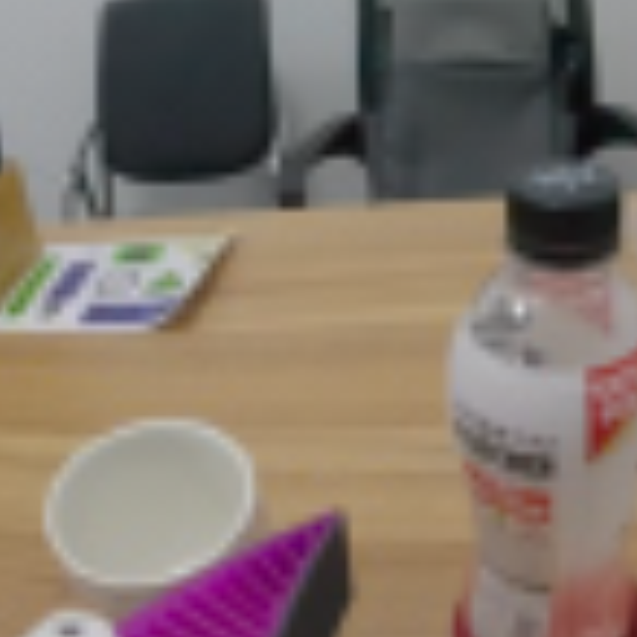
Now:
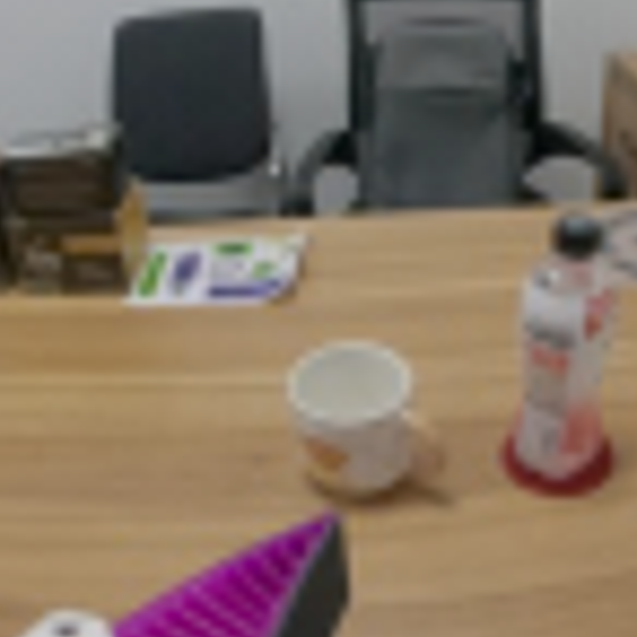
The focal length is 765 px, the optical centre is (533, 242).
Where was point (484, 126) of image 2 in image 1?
[520, 106]
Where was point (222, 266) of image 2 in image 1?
[114, 277]
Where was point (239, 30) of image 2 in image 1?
[239, 5]
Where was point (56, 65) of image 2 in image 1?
[49, 54]
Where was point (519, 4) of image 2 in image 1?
out of view
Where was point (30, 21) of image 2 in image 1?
[20, 7]
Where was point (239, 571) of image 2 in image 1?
on the gripper
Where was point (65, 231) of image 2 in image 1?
out of view
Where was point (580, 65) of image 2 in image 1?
out of view
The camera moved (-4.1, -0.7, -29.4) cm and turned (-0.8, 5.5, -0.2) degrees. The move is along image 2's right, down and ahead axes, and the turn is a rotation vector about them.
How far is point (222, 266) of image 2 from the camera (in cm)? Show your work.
Same point in image 1: (114, 277)
Lens distortion: too large to triangulate
Estimated depth ≈ 81.8 cm
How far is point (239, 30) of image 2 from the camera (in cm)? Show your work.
Same point in image 1: (239, 5)
Lens distortion: too large to triangulate
Estimated depth ≈ 156.7 cm
